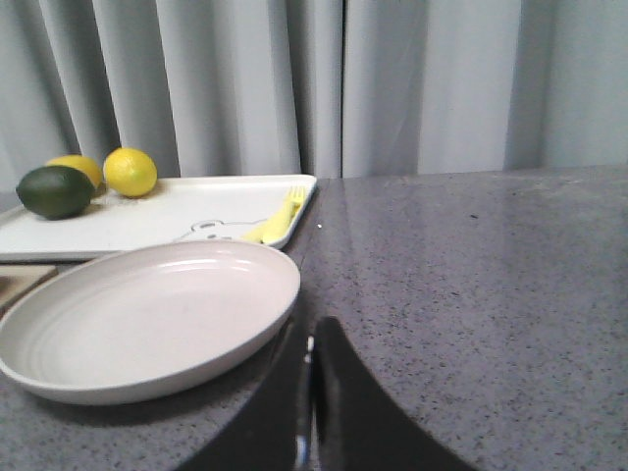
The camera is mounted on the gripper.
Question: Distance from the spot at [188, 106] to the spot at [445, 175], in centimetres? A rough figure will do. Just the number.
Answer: 38

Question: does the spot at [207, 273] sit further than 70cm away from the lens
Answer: no

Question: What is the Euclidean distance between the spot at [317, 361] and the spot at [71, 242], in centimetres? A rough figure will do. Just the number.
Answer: 50

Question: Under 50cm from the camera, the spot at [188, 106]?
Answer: no

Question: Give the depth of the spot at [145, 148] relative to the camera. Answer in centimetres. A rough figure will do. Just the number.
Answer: 76

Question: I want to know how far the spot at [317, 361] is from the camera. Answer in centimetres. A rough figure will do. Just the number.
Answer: 9

